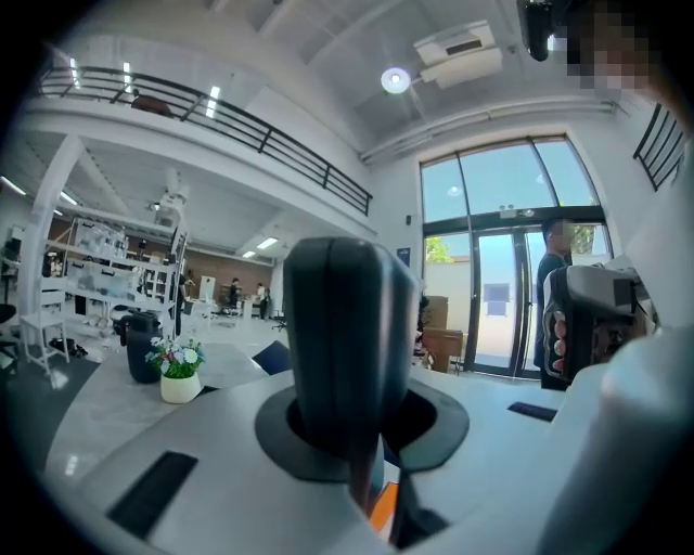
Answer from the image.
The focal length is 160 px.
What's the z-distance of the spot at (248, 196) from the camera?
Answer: Approx. 2.51 m.
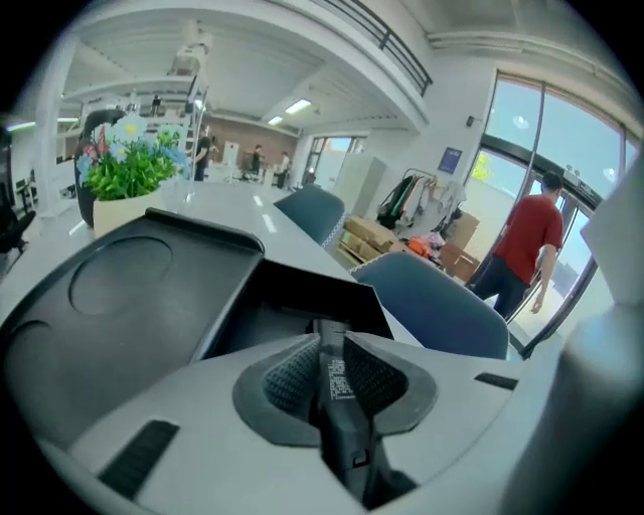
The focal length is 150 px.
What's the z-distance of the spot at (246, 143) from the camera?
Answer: Approx. 4.87 m.
